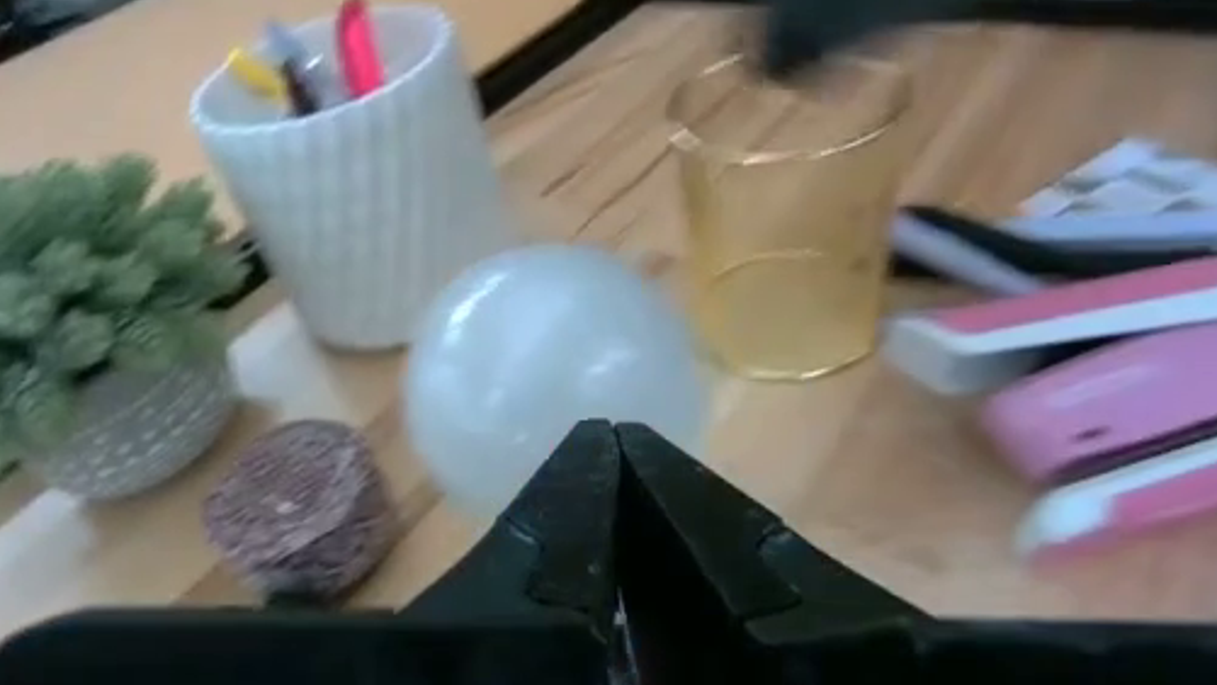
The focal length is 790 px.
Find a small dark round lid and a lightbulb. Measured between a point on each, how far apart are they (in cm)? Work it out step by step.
Small dark round lid: at (297, 511), depth ~ 26.1 cm
Lightbulb: at (550, 372), depth ~ 14.4 cm
Difference in the image plane ~ 9.5 cm
Depth difference = 26.1 - 14.4 = 11.7 cm
Straight-line distance = sqrt(difference in the image plane**2 + depth difference**2) = sqrt(9.5**2 + 11.7**2) = 15.1 cm
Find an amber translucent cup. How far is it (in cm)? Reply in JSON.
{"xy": [788, 217], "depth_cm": 27.0}
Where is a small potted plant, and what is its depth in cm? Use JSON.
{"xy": [10, 319], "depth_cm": 24.6}
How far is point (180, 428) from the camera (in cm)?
31.9
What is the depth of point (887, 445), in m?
0.277
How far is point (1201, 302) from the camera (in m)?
0.240
